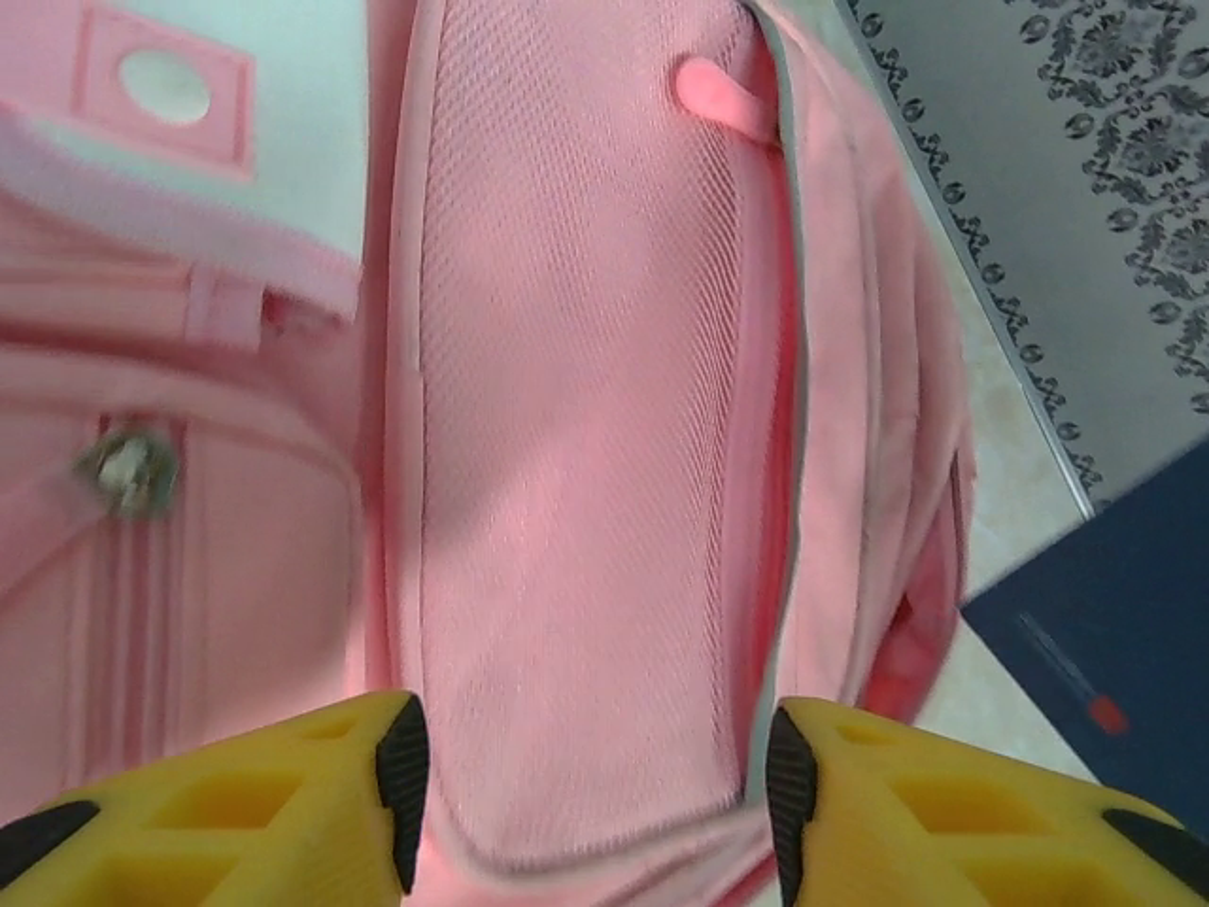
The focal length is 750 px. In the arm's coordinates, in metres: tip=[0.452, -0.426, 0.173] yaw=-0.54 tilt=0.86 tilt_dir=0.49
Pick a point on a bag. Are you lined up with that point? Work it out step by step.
Bag: at (488, 359)
Spot straight below the gripper: (445, 704)
Error right in the image ≈ 0.002 m
Error up in the image ≈ 0.067 m
Image right, in the arm's axes = (cos(yaw), sin(yaw)) = (cos(-0.54), sin(-0.54)) = (0.858, -0.514)
Image up, in the arm's axes = (-sin(yaw), cos(yaw)) = (0.514, 0.858)
Move = error right × image right + error up × image up = 0.002 × (0.858, -0.514) + 0.067 × (0.514, 0.858) = (0.036, 0.056) m
Target = tip + move = (0.452, -0.426) + (0.036, 0.056) = (0.488, -0.370) m
Length of the move = √(0.036² + 0.056²) = 0.067 m
Lined up (within 0.02 m)? 0.067 ≥ 0.02, so no
